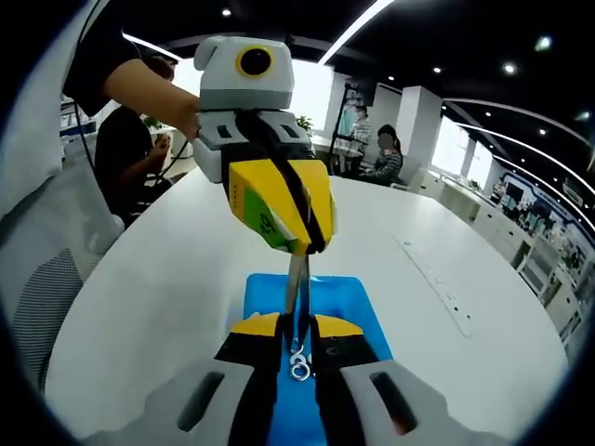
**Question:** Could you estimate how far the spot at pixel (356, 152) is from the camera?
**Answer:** 217 cm

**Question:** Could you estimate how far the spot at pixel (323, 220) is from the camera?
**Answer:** 8 cm

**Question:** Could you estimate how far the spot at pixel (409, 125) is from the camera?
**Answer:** 322 cm

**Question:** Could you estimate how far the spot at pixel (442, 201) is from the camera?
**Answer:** 238 cm

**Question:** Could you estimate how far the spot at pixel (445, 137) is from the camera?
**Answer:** 366 cm

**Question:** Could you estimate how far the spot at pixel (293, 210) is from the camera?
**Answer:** 8 cm

